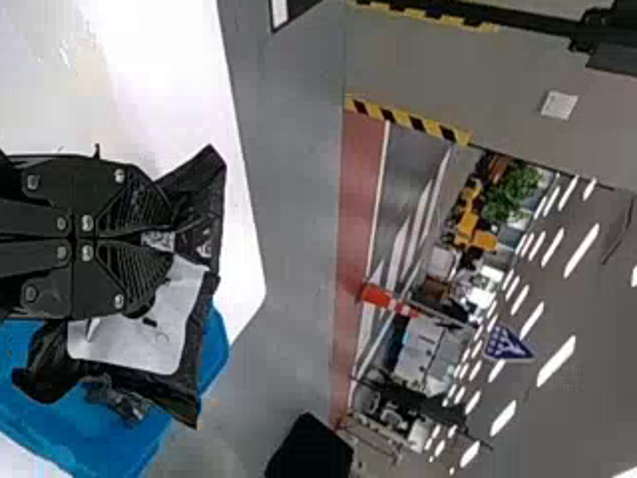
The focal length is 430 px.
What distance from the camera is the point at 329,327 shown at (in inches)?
183.82

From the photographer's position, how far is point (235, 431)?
3.412m

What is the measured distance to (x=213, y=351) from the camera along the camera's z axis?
64.3cm

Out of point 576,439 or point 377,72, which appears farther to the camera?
point 576,439

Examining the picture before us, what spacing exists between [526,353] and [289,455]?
2646 millimetres

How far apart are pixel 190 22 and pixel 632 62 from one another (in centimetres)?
139.0

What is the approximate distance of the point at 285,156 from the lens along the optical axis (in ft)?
7.794

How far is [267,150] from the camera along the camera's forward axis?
7.202 ft

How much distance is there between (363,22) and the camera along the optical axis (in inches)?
91.54

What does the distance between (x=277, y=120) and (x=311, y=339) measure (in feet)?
8.639

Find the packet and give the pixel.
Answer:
(202, 188)

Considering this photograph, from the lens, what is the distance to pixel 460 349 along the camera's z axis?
896.6 centimetres

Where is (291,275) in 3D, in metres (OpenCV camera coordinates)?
(-0.200, 0.269, 3.148)

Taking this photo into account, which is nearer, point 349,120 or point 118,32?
point 118,32

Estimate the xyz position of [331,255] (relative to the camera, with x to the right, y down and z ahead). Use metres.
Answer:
(0.108, 0.147, 3.767)

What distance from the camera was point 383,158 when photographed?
4.008 m

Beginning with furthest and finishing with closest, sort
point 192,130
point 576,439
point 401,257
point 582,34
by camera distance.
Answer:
point 401,257, point 576,439, point 582,34, point 192,130

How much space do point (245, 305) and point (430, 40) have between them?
193.2cm
